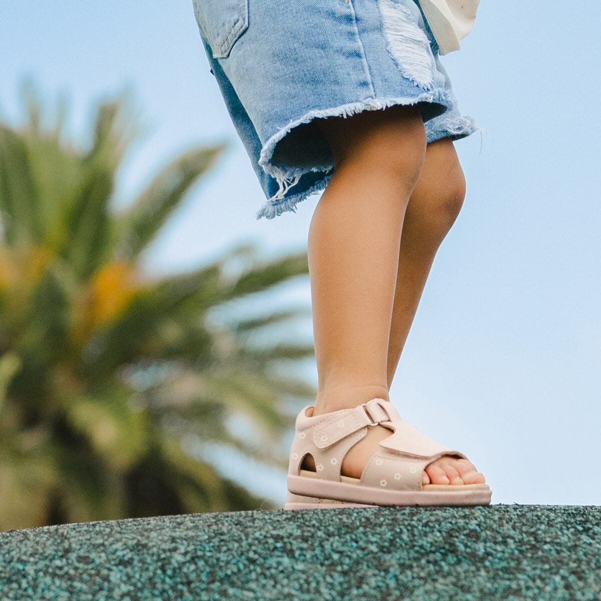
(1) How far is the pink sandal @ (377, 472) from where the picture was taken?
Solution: 36.8 inches
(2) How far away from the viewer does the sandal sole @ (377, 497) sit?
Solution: 37.0 inches
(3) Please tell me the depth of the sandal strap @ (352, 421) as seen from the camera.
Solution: 37.8 inches
